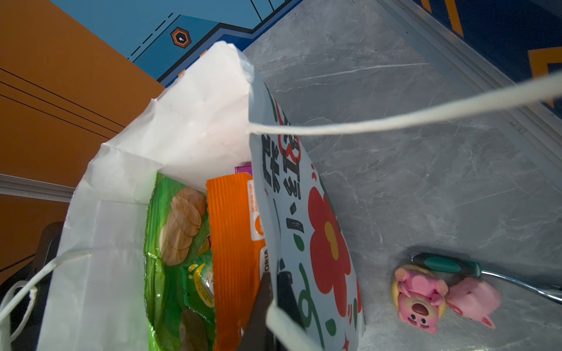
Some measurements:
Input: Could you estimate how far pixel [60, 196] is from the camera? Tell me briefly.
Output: Looks like 75.9cm.
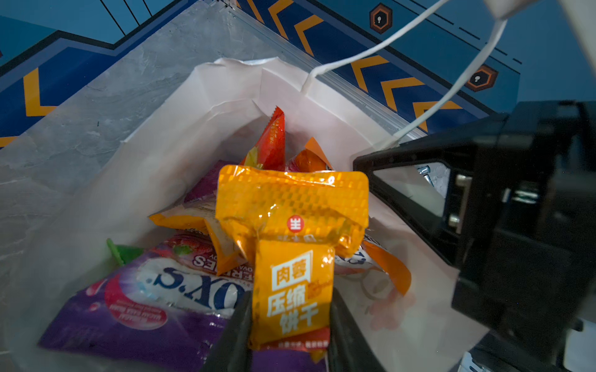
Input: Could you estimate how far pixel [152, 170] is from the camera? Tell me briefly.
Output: Looks like 15.1cm.
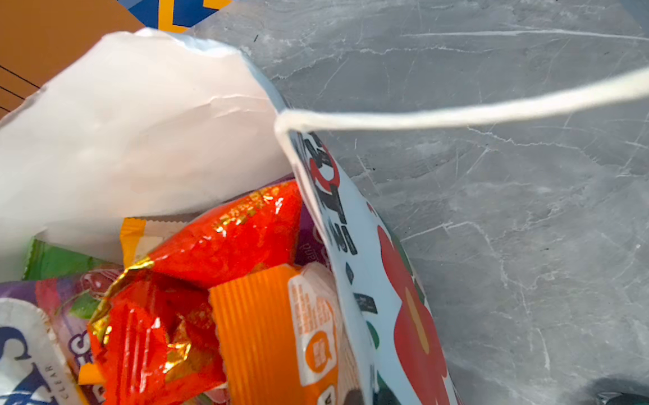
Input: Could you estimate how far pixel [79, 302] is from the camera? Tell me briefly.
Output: Looks like 18.5cm.
